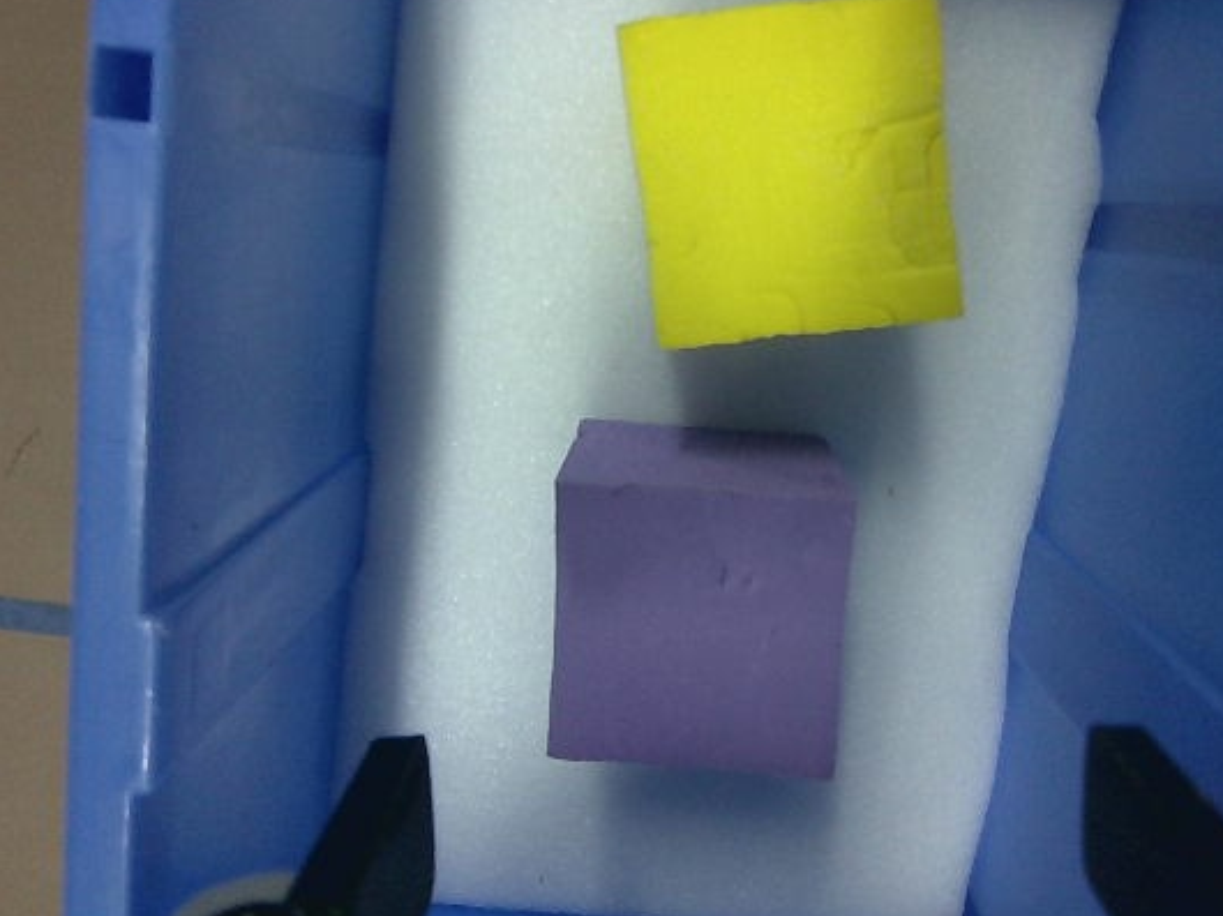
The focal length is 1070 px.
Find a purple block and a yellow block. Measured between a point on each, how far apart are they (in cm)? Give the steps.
Purple block: at (704, 596), depth ~ 21.2 cm
Yellow block: at (792, 167), depth ~ 20.0 cm
Gap across the image ~ 8.4 cm
Depth gap = 21.2 - 20.0 = 1.2 cm
Distance = sqrt(gap across the image**2 + depth gap**2) = sqrt(8.4**2 + 1.2**2) = 8.5 cm
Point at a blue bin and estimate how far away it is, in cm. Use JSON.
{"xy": [245, 395], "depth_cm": 20.0}
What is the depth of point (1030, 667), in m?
0.26
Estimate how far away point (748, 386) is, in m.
0.27
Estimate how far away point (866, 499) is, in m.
0.27
